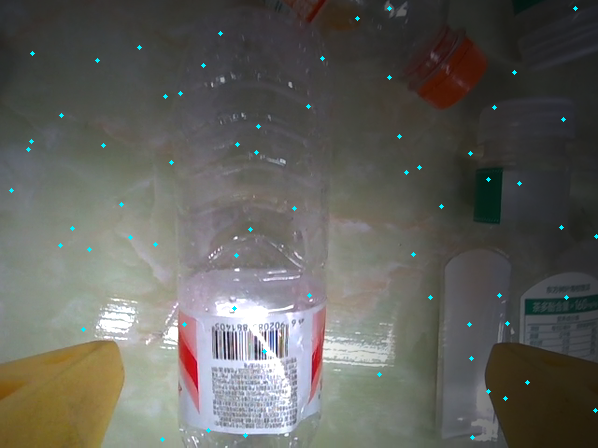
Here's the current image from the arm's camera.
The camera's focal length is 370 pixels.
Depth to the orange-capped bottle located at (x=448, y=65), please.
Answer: 16 cm.
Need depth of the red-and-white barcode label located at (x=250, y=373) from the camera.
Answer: 14 cm.
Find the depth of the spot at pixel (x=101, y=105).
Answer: 17 cm.
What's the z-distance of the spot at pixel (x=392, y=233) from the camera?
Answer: 20 cm.
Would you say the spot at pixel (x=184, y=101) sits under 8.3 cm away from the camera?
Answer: Nope.
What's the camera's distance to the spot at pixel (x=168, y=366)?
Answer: 19 cm.
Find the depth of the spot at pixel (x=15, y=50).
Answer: 16 cm.
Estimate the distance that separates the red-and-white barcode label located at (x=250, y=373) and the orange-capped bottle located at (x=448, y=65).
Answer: 15 cm.
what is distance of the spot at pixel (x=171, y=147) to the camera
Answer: 18 cm.
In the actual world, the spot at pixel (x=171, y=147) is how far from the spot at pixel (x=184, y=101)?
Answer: 2 cm.
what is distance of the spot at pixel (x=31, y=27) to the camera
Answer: 16 cm.
